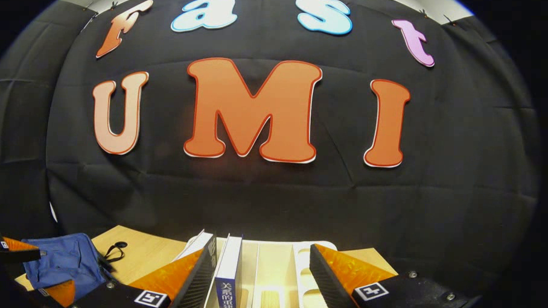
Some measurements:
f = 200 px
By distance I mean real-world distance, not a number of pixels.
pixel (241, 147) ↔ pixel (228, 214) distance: 10 in.
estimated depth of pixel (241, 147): 20 in.
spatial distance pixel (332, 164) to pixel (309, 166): 3 in.
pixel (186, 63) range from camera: 19 in.
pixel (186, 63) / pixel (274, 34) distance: 11 in.
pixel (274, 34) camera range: 20 in.
